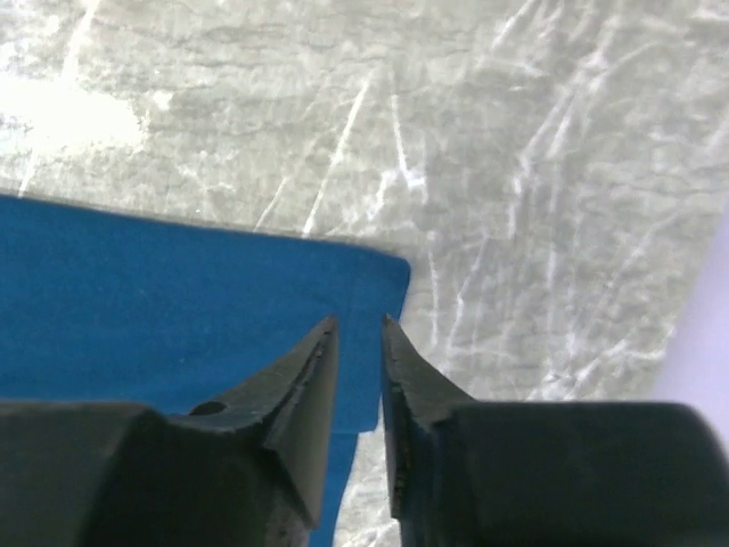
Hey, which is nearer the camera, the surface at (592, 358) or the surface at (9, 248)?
The surface at (9, 248).
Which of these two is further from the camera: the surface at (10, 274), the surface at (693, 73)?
The surface at (693, 73).
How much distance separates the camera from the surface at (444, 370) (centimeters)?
Around 26.2cm.
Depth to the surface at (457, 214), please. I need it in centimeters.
Around 23.7cm.
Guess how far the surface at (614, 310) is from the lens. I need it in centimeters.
Around 28.1cm.
